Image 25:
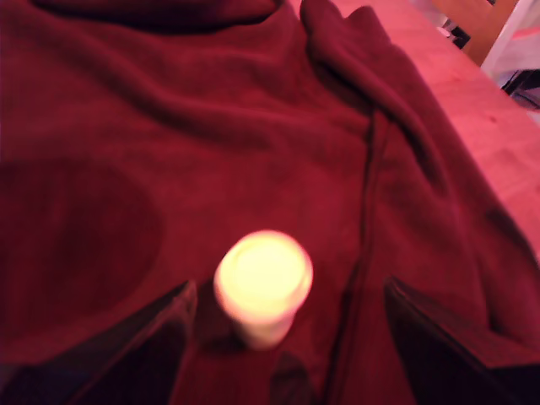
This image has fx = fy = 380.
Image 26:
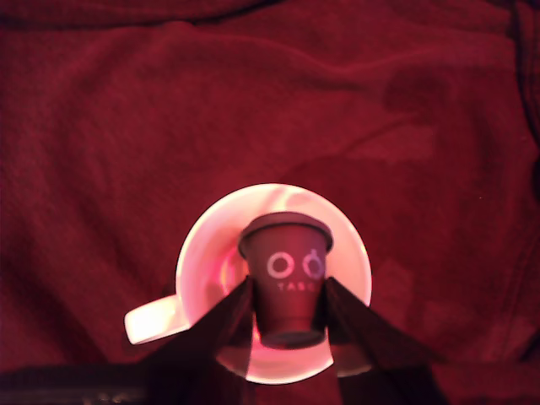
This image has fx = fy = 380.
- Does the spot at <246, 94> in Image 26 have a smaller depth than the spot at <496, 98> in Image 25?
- Yes
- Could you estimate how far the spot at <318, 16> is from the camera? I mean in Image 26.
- 11.3 in
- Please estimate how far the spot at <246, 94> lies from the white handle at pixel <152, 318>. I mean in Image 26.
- 6.7 in
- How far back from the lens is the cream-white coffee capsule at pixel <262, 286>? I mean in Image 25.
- 5.6 in
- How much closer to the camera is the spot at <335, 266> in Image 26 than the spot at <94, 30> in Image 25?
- 2.9 in
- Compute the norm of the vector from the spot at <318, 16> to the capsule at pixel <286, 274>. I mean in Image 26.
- 9.5 in
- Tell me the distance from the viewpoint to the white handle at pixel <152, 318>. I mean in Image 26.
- 6.4 in
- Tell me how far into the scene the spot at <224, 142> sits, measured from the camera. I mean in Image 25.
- 9.1 in
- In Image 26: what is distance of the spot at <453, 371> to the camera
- 2.1 in
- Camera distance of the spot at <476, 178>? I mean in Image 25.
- 11.2 in
